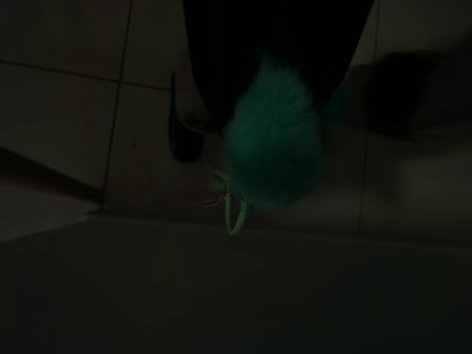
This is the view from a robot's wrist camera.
1. the depth at the green fluffy keychain? Roughly is fine. Tell me briefly.
It's about 0.07 metres away.
2. How long is the green fluffy keychain in reality? Roughly is fine. Tell me briefly.
0.04 metres.
